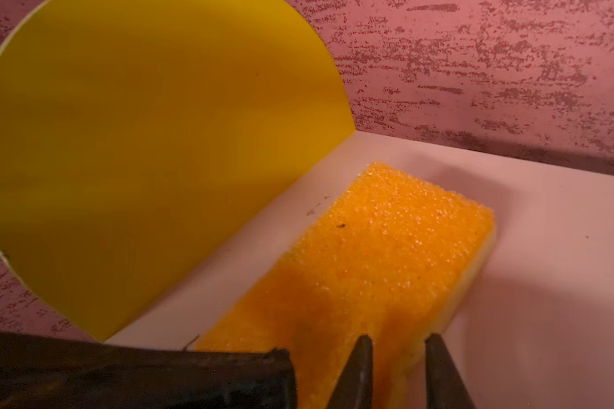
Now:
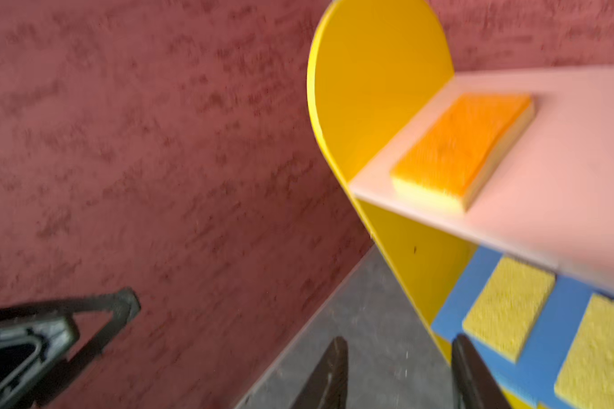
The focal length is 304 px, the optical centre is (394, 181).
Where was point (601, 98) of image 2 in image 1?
[561, 227]
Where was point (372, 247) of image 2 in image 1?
hidden
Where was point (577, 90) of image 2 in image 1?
[524, 201]
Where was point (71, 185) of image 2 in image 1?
out of view
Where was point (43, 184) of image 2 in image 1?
out of view
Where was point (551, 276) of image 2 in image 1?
hidden
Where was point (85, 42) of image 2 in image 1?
out of view
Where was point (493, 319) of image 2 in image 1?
out of view
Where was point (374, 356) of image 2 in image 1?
out of view
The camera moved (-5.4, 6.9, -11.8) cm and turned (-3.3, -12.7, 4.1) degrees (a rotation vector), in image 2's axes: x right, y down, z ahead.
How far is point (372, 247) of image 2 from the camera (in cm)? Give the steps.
In image 1: hidden, so can't triangulate
Depth by eye ≈ 88.2 cm
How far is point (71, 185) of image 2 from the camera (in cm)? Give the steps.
In image 1: out of view, so can't triangulate
Depth by eye ≈ 43.8 cm
